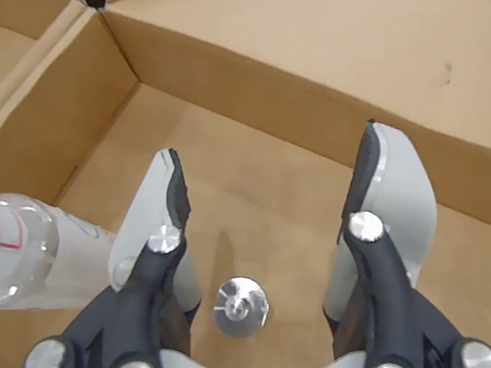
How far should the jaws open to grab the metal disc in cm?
Approx. 2.3 centimetres.

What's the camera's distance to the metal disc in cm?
Approx. 14.6 centimetres.

